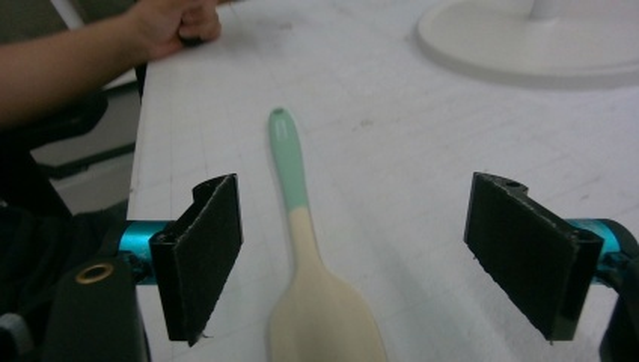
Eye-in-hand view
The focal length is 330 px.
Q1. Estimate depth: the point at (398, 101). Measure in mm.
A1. 240 mm

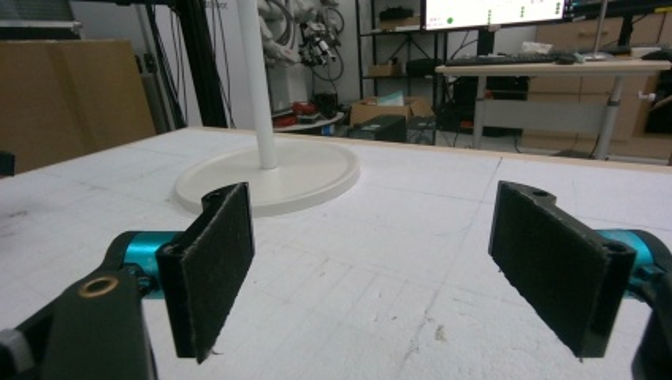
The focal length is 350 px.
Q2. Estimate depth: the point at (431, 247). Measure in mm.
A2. 247 mm

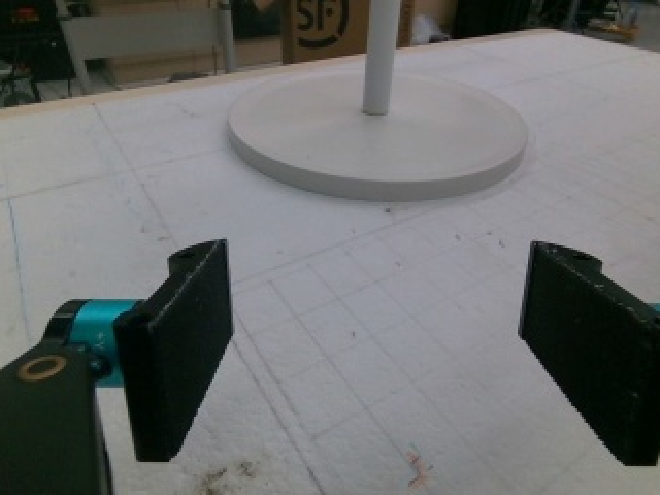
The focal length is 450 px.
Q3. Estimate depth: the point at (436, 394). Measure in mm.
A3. 151 mm

